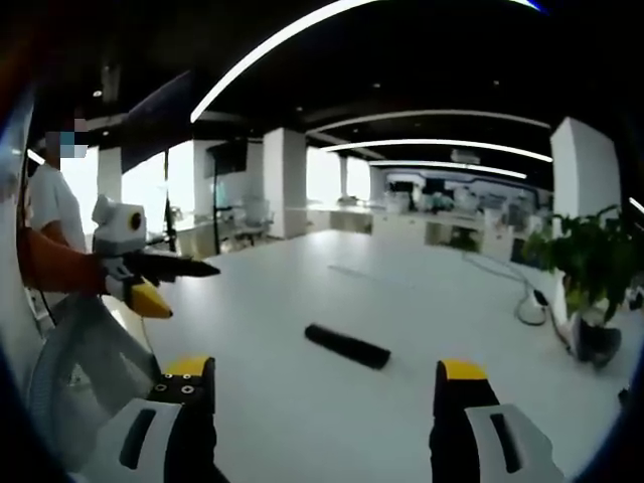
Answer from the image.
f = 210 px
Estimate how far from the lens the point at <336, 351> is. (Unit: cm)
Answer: Estimated at 31.9 centimeters.
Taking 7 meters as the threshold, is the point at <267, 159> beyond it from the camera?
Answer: no
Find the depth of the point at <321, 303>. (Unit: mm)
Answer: It's roughly 474 millimeters from the lens.
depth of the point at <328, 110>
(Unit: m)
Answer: It's 3.027 meters away.
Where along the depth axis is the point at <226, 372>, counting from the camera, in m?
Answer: The camera is 0.256 meters from the point at <226, 372>.
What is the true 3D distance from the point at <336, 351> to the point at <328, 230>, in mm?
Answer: Somewhere around 1084 millimeters.
